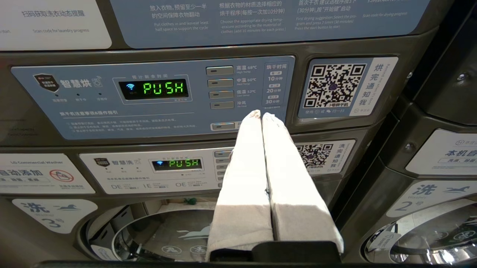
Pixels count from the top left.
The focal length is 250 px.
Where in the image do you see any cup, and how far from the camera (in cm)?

No cup in view, so I can't say.

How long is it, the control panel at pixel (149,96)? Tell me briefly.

Physically, the control panel at pixel (149,96) is about 28.0 cm in length.

